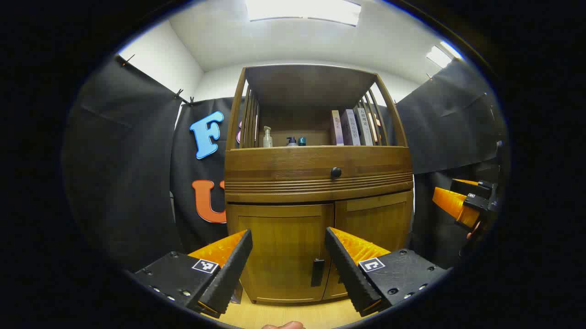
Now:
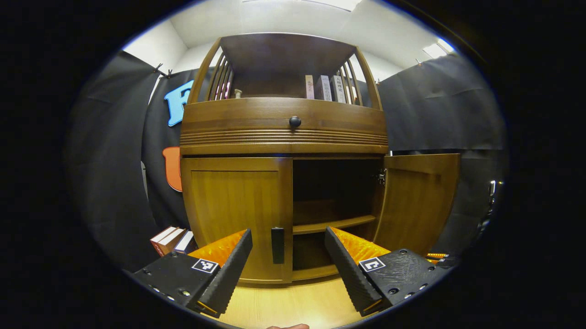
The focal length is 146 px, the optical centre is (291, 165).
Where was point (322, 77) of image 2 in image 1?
[347, 112]
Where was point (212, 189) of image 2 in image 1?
[259, 233]
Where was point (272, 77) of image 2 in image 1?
[298, 111]
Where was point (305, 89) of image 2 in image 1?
[333, 126]
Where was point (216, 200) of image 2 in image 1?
[263, 241]
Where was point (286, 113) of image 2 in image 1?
[326, 163]
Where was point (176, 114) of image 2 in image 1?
[203, 147]
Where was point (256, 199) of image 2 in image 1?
[301, 240]
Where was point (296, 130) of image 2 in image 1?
[336, 179]
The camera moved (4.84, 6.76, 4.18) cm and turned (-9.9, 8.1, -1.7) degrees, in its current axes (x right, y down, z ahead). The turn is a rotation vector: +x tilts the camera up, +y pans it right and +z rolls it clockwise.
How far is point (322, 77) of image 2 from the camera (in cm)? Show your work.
Same point in image 1: (347, 112)
Lens distortion: too large to triangulate
Depth by eye ~ 54.5 cm
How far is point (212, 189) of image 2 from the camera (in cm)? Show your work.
Same point in image 1: (259, 233)
Lens distortion: too large to triangulate
Depth by eye ~ 29.2 cm
